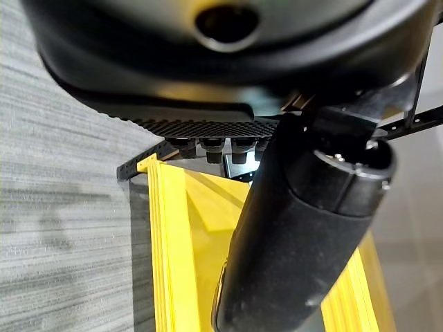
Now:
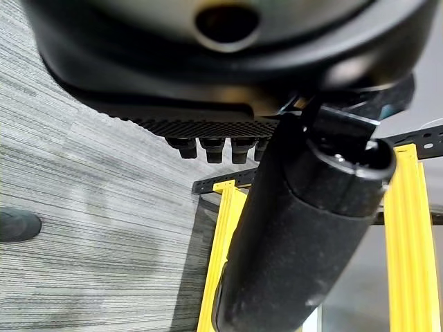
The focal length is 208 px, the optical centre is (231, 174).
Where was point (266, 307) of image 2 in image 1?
on the gripper
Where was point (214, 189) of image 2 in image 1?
[139, 169]
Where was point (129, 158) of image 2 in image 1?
[18, 158]
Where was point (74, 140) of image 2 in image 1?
out of view
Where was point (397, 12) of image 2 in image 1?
on the gripper
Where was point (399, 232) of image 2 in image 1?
hidden
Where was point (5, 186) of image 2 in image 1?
out of view
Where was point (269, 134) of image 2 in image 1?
on the gripper
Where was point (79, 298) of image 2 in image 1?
[10, 327]
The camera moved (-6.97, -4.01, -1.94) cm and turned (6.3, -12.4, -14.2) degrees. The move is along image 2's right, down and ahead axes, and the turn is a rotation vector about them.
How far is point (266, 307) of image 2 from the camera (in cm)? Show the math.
Match in image 1: it moves with the camera, so can't triangulate
Depth by eye ≈ 7.0 cm
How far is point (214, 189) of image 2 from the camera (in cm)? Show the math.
Match in image 1: (139, 169)
Lens distortion: small
Without the rotation = (139, 169) rotated by (-6.3, 12.4, 14.2) degrees = (190, 176)
Disparity in x = 190 − 214 = -24 px
Pixels from centre = 190 − 231 = -41 px
Depth = (focal length × move right − pixels from centre × move ahead) / disparity = (208 × (-6.97) − (-41) × (-1.94)) / (-24) = (-1449.76 − 79.54) / (-24) = -1529.3 / (-24) = 63.7 cm
